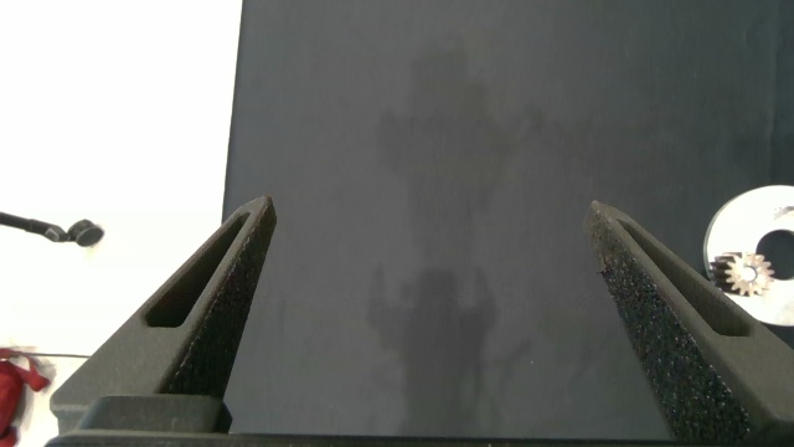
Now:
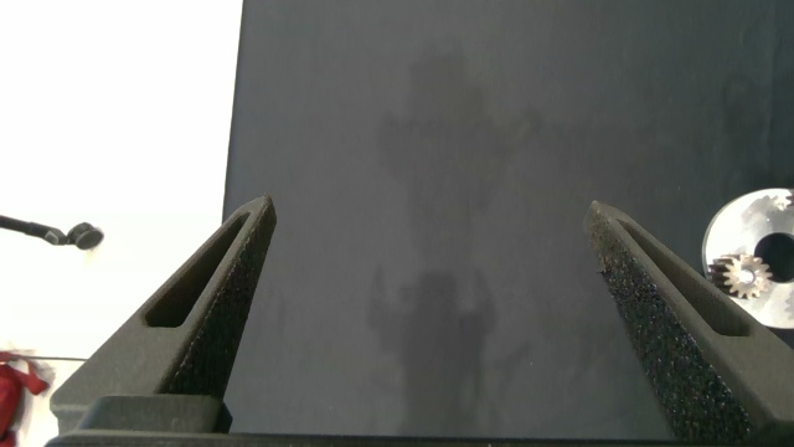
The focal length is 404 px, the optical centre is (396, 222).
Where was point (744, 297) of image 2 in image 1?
[746, 294]
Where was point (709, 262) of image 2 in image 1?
[710, 260]
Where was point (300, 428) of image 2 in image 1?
[300, 426]
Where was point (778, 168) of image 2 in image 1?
[780, 165]
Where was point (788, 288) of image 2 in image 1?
[789, 286]
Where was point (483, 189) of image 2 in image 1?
[483, 187]
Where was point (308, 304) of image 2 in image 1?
[308, 302]
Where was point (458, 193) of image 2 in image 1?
[459, 190]
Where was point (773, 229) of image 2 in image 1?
[775, 226]
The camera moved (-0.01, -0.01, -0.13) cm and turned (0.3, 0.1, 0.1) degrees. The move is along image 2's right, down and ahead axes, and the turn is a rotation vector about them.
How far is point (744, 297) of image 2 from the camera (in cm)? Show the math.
In image 1: (746, 294)
Lens distortion: small
Without the rotation = (746, 294) rotated by (-0.3, -0.1, -0.1) degrees = (745, 295)
Disparity in y = 295 - 297 = -2 px, too small to triangulate
Estimated depth: about 39.6 cm
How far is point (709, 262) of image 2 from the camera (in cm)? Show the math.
In image 1: (710, 260)
Lens distortion: small
Without the rotation = (710, 260) rotated by (-0.3, -0.1, -0.1) degrees = (709, 262)
Disparity in x = 709 - 709 = 0 px, too small to triangulate
Estimated depth: about 41.7 cm
